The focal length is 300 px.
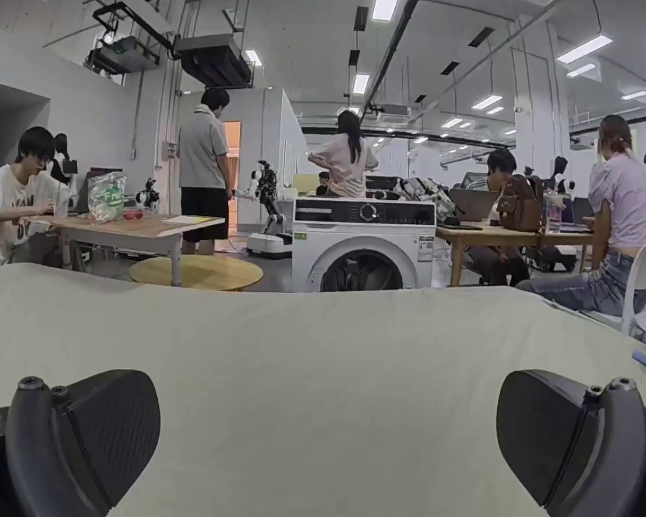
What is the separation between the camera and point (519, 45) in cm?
453.5

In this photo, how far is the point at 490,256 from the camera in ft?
6.181

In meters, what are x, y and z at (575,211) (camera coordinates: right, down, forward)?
(1.628, -0.255, 1.492)

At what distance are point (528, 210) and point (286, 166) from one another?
5924mm

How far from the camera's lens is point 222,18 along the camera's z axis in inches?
200.65

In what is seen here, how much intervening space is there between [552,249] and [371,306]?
3.640 m

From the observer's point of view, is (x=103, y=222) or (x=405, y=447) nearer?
(x=405, y=447)

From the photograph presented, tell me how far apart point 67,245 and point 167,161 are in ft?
16.274

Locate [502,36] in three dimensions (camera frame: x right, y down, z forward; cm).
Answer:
(442.2, -527.9, 511.3)

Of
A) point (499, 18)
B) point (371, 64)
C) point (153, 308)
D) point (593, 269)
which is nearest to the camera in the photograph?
point (153, 308)

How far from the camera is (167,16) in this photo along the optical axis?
13.615 feet

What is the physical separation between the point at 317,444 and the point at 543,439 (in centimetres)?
30.1

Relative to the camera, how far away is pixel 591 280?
89.0cm

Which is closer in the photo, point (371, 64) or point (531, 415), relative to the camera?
point (531, 415)

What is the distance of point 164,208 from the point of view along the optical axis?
5.567 metres

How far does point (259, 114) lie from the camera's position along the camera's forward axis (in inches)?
221.83

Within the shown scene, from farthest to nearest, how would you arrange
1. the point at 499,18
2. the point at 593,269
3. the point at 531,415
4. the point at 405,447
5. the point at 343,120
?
the point at 499,18
the point at 343,120
the point at 593,269
the point at 405,447
the point at 531,415

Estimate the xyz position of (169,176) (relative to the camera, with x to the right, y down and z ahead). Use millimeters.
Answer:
(-3214, -1652, 5633)

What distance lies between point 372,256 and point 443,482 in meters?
1.007

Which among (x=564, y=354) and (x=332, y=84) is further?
(x=332, y=84)

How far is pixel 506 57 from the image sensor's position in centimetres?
517.0

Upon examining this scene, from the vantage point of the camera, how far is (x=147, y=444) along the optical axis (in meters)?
0.079

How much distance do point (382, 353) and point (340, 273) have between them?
72.2cm
